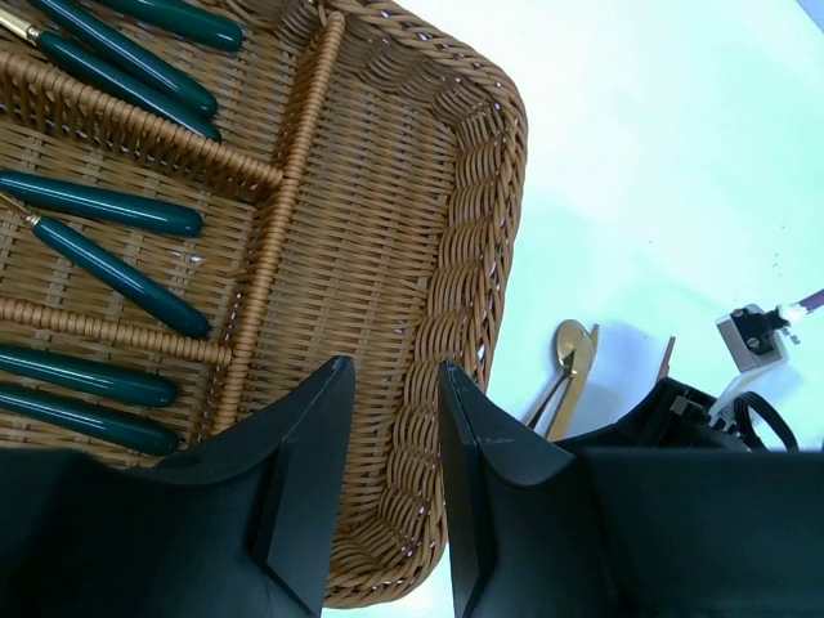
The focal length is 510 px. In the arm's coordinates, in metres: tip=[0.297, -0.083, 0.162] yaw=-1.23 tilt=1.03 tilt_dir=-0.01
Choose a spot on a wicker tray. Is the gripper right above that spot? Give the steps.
Wicker tray: at (355, 196)
Where the gripper would land: (270, 355)
Error right in the picture: about 0.047 m
Error up in the picture: about 0.094 m
Picture right, in the arm's axes = (cos(yaw), sin(yaw)) = (cos(-1.23), sin(-1.23)) = (0.334, -0.942)
Picture up, in the arm's axes = (-sin(yaw), cos(yaw)) = (0.942, 0.334)
Move = error right * picture right + error up * picture up = 0.047 * (0.334, -0.942) + 0.094 * (0.942, 0.334) = (0.104, -0.013) m
Goal = tip + move = (0.297, -0.083) + (0.104, -0.013) = (0.401, -0.096) m
Length of the move = sqrt(0.104^2 + (-0.013)^2) = 0.105 m
Lined up (within 0.02 m)? 0.105 >= 0.02, so no
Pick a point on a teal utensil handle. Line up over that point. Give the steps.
Teal utensil handle: at (72, 245)
Where the gripper would land: (270, 355)
Error right in the picture: about -0.092 m
Error up in the picture: about 0.050 m
Picture right, in the arm's axes = (cos(yaw), sin(yaw)) = (cos(-1.23), sin(-1.23)) = (0.334, -0.942)
Picture up, in the arm's axes = (-sin(yaw), cos(yaw)) = (0.942, 0.334)
Move = error right * picture right + error up * picture up = -0.092 * (0.334, -0.942) + 0.050 * (0.942, 0.334) = (0.016, 0.103) m
Goal = tip + move = (0.297, -0.083) + (0.016, 0.103) = (0.313, 0.020) m
Length of the move = sqrt(0.016^2 + 0.103^2) = 0.104 m
Lined up before moving (within 0.02 m)? 0.104 >= 0.02, so no
